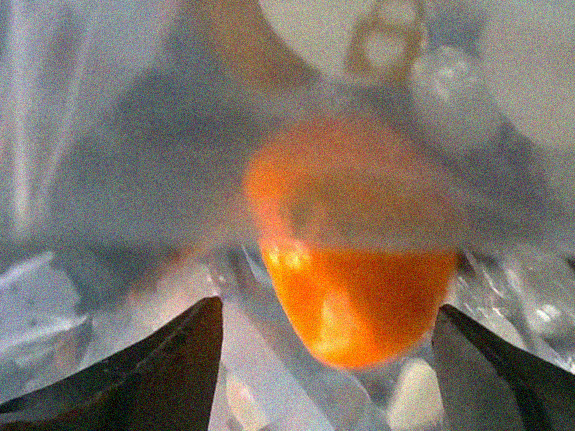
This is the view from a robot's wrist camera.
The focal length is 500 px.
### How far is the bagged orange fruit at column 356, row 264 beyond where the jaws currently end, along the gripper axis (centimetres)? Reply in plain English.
Around 0.9cm to go.

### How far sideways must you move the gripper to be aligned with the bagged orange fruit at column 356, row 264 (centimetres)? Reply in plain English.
Estimate: 1.0cm to the right.

